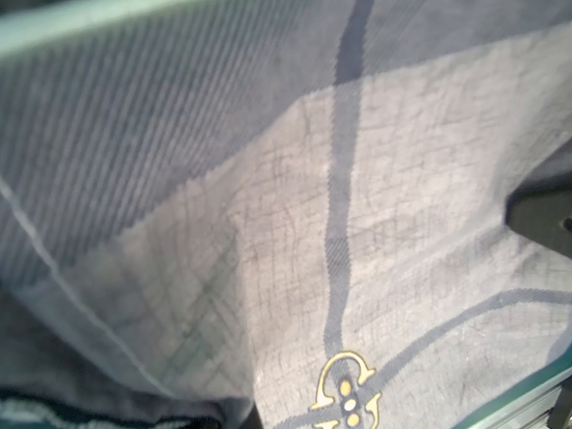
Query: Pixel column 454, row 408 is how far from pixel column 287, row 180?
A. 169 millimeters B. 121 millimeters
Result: A. 169 millimeters
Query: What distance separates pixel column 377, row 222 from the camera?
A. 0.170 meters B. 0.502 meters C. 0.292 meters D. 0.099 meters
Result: D. 0.099 meters
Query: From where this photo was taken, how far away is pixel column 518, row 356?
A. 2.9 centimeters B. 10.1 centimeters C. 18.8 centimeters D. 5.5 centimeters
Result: C. 18.8 centimeters
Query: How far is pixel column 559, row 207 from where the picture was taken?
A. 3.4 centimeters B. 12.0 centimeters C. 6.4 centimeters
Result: B. 12.0 centimeters
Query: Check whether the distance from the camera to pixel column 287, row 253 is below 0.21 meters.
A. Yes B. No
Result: A. Yes
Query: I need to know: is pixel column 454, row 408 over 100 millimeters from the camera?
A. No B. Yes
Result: B. Yes
